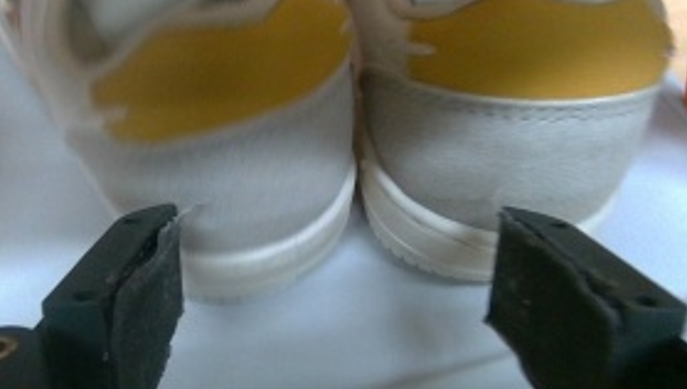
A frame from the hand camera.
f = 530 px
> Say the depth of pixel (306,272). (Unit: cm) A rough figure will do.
Somewhere near 14 centimeters.
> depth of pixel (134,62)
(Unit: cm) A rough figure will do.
The depth is 8 centimeters.
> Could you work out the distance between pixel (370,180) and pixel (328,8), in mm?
I'd say 44 millimeters.
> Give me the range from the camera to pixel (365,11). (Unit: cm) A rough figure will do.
Estimated at 11 centimeters.
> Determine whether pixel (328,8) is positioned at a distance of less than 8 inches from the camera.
yes
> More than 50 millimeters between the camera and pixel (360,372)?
yes
